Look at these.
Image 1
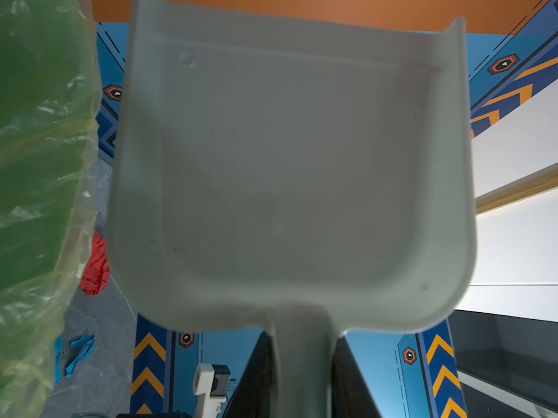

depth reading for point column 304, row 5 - 33.0cm
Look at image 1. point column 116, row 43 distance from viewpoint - 37.8cm
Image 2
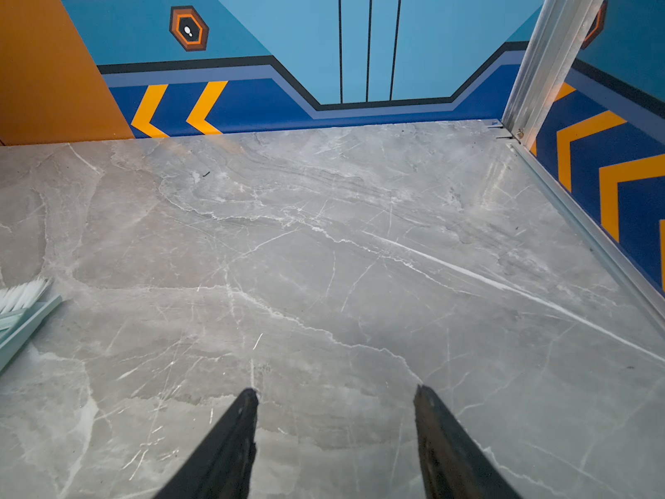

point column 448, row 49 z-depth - 36.7cm
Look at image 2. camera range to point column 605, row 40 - 29.9cm
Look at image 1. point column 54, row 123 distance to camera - 13.8cm
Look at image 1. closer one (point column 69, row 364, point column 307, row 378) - Point column 307, row 378
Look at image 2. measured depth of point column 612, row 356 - 18.3cm
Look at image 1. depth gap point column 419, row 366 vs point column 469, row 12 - 47.8cm
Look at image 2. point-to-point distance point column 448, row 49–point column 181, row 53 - 35.2cm
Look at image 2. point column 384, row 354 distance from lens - 19.1cm
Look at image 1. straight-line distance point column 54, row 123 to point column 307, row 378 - 15.7cm
